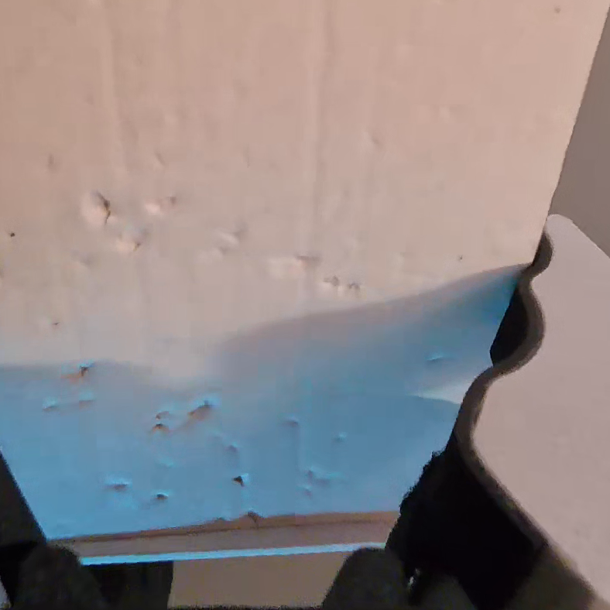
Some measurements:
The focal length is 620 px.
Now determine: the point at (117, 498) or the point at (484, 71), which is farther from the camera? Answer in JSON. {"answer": "point at (117, 498)"}
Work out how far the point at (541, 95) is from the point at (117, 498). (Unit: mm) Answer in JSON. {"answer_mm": 111}
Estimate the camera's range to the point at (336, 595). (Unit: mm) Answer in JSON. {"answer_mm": 63}
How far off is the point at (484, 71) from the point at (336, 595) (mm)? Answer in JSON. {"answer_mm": 67}
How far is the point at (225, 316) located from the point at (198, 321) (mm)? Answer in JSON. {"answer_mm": 5}
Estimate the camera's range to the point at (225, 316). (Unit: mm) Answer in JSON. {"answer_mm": 107}
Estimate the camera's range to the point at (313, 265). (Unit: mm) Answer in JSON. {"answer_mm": 103}
